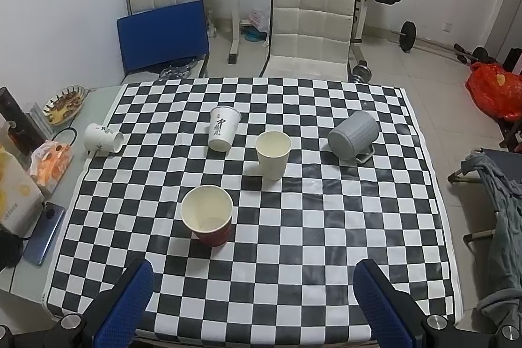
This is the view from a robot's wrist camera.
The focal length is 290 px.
If an outpainting tool extended the scene outward past the grey ribbed mug, away from the red paper cup seen at (206,205), which border would grow, right or left? -> right
Moving the center of a region of interest from the red paper cup seen at (206,205) over to the grey ribbed mug, is the horizontal move to the right or left? -> right
